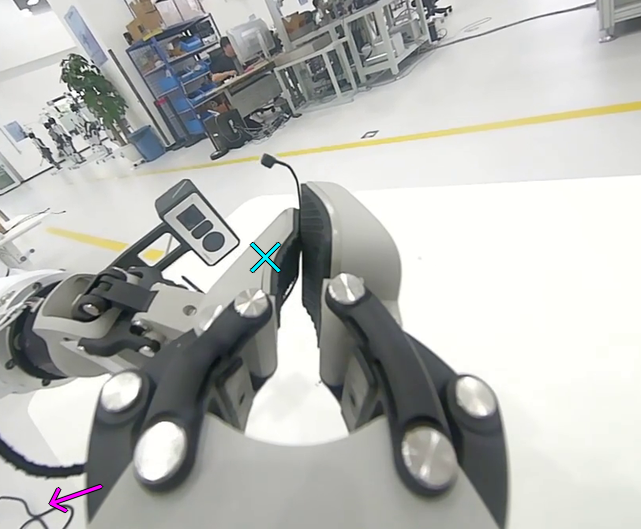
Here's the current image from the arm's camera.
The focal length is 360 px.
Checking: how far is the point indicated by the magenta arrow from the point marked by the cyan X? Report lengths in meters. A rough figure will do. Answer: approx 1.8 meters
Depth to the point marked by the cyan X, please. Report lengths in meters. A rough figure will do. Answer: It's 0.1 meters away.
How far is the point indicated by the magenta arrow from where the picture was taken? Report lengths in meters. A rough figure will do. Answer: The point indicated by the magenta arrow sits about 1.4 meters away.
